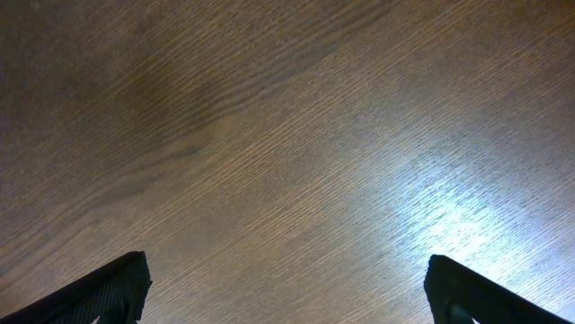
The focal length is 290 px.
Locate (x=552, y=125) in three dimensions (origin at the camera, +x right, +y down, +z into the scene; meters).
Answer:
(0.203, -0.027, 0.219)

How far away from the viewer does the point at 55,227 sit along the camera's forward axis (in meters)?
0.222

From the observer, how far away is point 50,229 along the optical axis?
0.222 metres

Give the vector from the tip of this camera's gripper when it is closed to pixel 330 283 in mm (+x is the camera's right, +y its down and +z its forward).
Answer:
(37, 65, 141)

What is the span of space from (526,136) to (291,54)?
188 mm

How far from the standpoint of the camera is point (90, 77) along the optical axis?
0.205 meters

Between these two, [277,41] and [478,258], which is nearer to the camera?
[277,41]

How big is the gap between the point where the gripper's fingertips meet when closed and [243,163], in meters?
0.131

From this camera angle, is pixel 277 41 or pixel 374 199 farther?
pixel 374 199

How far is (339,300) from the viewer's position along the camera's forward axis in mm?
238

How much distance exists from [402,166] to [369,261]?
8.0 centimetres

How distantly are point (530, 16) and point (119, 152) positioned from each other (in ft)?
1.027

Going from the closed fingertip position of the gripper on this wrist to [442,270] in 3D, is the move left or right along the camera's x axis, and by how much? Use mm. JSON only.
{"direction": "right", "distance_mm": 47}

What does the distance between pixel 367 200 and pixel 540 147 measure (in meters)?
0.138

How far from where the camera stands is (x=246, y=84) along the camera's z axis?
0.209m

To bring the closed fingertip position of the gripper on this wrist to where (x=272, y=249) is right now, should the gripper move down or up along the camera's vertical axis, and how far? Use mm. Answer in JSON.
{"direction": "down", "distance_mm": 35}

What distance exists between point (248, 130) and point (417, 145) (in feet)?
0.417

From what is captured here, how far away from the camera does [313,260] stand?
0.761 ft

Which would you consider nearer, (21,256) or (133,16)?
(133,16)

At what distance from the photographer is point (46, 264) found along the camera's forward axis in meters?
0.227

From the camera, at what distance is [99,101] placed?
20.8 cm

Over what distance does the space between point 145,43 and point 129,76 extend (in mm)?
26

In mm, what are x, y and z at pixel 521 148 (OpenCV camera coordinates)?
(182, -9, 221)

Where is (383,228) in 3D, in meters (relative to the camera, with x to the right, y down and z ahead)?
(0.077, 0.053, 0.229)

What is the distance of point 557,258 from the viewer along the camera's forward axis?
0.237m
